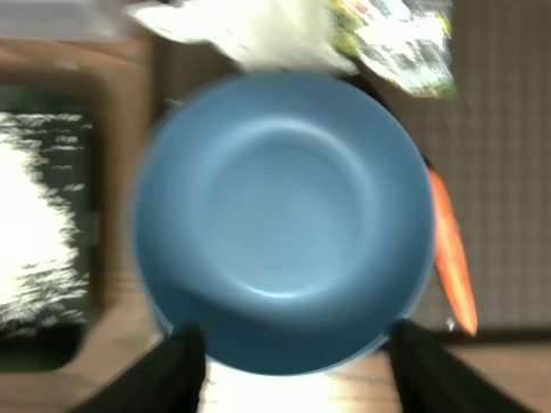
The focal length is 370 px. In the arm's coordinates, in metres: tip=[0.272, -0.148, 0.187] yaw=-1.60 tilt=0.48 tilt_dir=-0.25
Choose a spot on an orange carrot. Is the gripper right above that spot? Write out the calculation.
Orange carrot: at (450, 259)
Where the gripper would land: (265, 253)
Gap right in the image ≈ 0.139 m
Gap up in the image ≈ -0.003 m
Image right, in the arm's axes = (cos(yaw), sin(yaw)) = (cos(-1.60), sin(-1.60)) = (-0.029, -1.000)
Image up, in the arm's axes = (-sin(yaw), cos(yaw)) = (1.000, -0.029)
Move = gap right × image right + gap up × image up = 0.139 × (-0.029, -1.000) + (-0.003) × (1.000, -0.029) = (-0.007, -0.139) m
Target = tip + move = (0.272, -0.148) + (-0.007, -0.139) = (0.265, -0.287) m
Distance to move = √((-0.007)² + (-0.139)²) = 0.139 m
Lined up (within 0.02 m)? 0.139 ≥ 0.02, so no
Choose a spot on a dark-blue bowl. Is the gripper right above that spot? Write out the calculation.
Dark-blue bowl: at (282, 224)
Where the gripper would land: (265, 253)
Gap right in the image ≈ 0.013 m
Gap up in the image ≈ 0.022 m
Image right, in the arm's axes = (cos(yaw), sin(yaw)) = (cos(-1.60), sin(-1.60)) = (-0.029, -1.000)
Image up, in the arm's axes = (-sin(yaw), cos(yaw)) = (1.000, -0.029)
Move = gap right × image right + gap up × image up = 0.013 × (-0.029, -1.000) + 0.022 × (1.000, -0.029) = (0.022, -0.014) m
Target = tip + move = (0.272, -0.148) + (0.022, -0.014) = (0.294, -0.162) m
Distance to move = √(0.022² + (-0.014)²) = 0.026 m
Lined up (within 0.02 m)? 0.026 ≥ 0.02, so no
